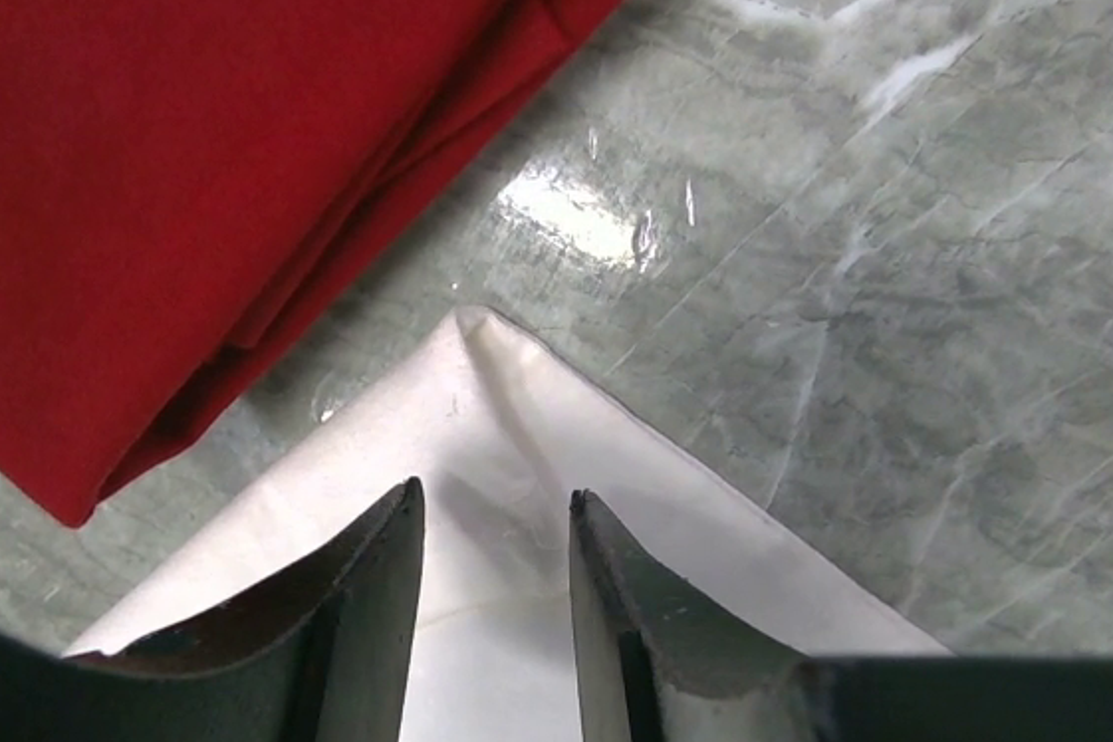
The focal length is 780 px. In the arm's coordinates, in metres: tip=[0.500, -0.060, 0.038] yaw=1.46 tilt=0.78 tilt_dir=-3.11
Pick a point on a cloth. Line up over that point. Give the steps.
Cloth: at (165, 139)
Where the gripper would land: (512, 485)
Gap right in the picture ≈ -0.050 m
Gap up in the picture ≈ 0.065 m
Picture right, in the arm's axes = (cos(yaw), sin(yaw)) = (cos(1.46), sin(1.46)) = (0.111, 0.994)
Picture up, in the arm's axes = (-sin(yaw), cos(yaw)) = (-0.994, 0.111)
Move = gap right × picture right + gap up × picture up = -0.050 × (0.111, 0.994) + 0.065 × (-0.994, 0.111) = (-0.070, -0.042) m
Target = tip + move = (0.500, -0.060) + (-0.070, -0.042) = (0.430, -0.102) m
Distance to move = √((-0.070)² + (-0.042)²) = 0.082 m
Lined up before the move (within 0.02 m)? 0.082 ≥ 0.02, so no
